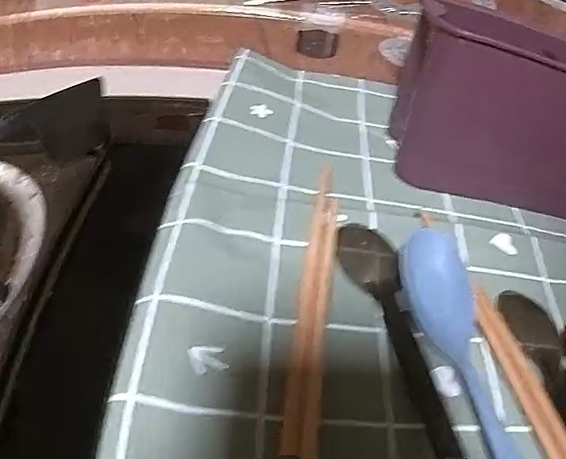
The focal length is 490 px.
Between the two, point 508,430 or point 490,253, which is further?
point 490,253

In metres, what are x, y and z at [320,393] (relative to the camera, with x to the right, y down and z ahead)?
(0.014, 0.063, 0.181)

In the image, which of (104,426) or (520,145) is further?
(520,145)

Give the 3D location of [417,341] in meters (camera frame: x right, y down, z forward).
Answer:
(0.059, 0.049, 0.205)

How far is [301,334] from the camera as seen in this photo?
0.20 meters

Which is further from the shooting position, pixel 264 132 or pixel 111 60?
pixel 111 60

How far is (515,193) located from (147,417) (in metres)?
0.25

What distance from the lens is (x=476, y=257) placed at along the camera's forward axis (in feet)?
0.83

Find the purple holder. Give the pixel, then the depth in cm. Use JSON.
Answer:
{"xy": [536, 121], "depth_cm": 25.4}

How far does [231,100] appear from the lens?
0.33 m

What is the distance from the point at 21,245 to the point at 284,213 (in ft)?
0.45

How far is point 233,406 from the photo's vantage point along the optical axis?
17.3cm

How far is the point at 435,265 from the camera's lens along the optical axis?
21.8cm

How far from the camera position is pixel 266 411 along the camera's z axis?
6.82 inches

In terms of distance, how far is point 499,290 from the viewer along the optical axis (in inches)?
9.27

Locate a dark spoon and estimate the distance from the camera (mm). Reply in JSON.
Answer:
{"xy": [368, 265], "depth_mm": 237}

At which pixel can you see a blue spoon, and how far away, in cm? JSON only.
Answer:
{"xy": [439, 298], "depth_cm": 21.2}

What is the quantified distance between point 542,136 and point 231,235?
0.19 m

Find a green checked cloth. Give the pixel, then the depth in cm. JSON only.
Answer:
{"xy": [249, 361], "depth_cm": 19.0}

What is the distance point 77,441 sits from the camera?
0.15 m

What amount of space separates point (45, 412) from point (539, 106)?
0.931ft
